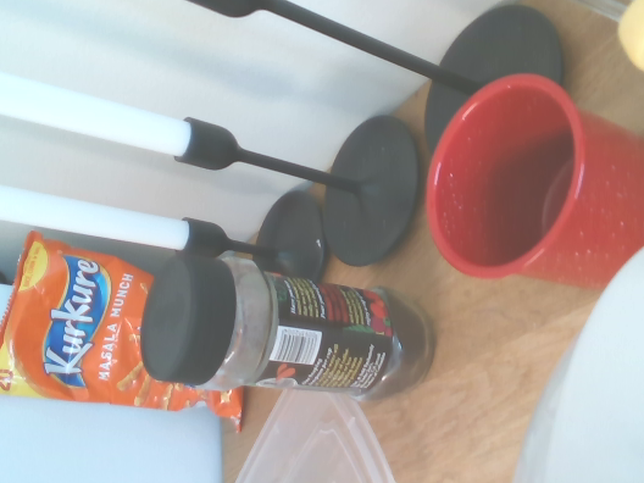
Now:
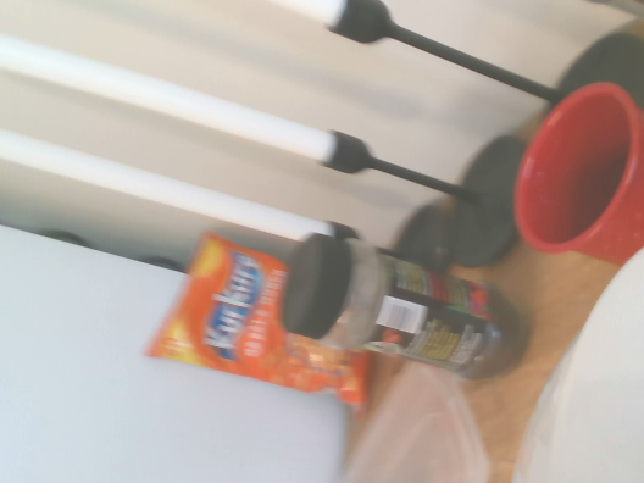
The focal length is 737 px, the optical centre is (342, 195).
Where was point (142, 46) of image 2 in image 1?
out of view
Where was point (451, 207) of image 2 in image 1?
[328, 196]
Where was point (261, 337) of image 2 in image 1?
[116, 356]
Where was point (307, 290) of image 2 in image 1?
[184, 333]
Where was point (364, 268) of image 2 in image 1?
[250, 296]
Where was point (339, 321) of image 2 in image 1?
[225, 363]
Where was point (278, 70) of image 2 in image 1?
[116, 46]
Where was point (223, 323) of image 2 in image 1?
[68, 344]
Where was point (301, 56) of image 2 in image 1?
[145, 30]
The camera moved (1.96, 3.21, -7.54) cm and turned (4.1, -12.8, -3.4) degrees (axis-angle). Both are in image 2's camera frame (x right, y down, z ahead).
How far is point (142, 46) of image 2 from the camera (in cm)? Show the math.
Match in image 1: out of view, so can't triangulate
Depth ≈ 57.1 cm
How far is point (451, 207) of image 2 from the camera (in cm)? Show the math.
Match in image 1: (328, 196)
Lens distortion: small
Corrected for the turn = (328, 196) rotated by (-4.1, 12.8, 3.4) degrees = (493, 254)
Disparity in y = 254 - 207 = 47 px
Pixels from centre = 254 - 195 = 59 px
Depth = (focal length · move down - pixels from centre · move ahead) / disparity = (737 · 3.21 - 59 · (-7.54)) / 47 = (2365.77 - (-444.86)) / 47 = 2810.63 / 47 = 59.8 cm
